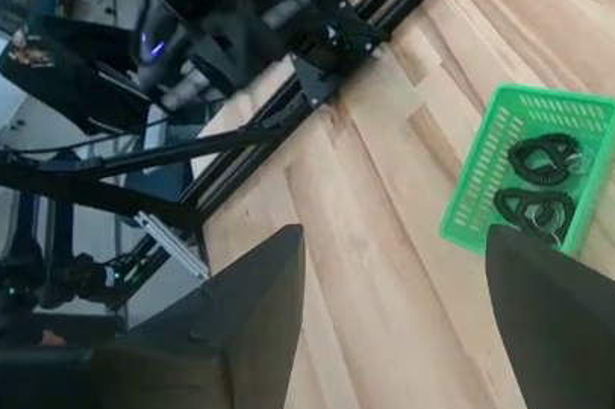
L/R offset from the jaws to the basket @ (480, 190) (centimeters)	right by 11
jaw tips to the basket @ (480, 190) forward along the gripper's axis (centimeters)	33
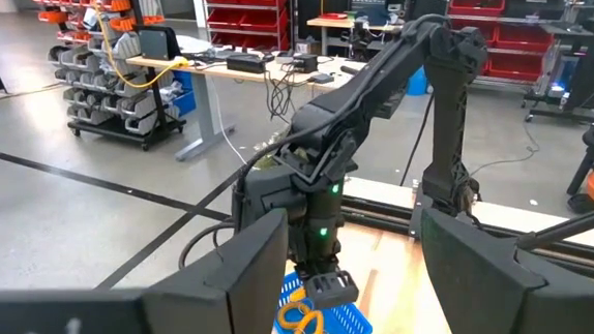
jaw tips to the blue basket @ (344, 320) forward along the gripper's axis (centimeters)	30
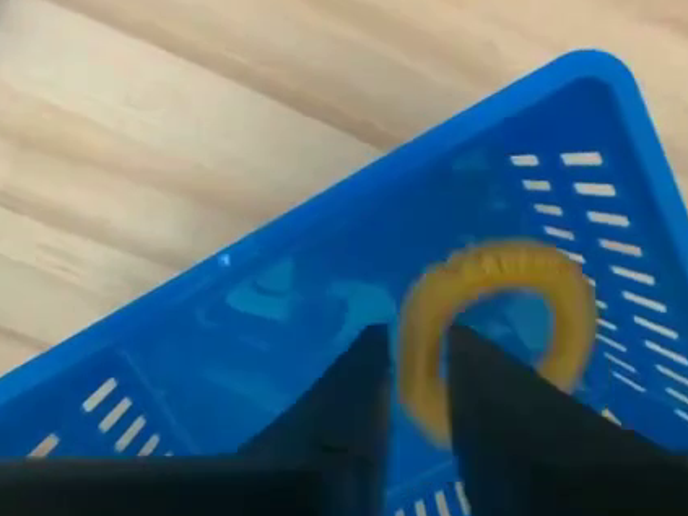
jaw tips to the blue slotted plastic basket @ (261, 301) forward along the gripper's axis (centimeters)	4
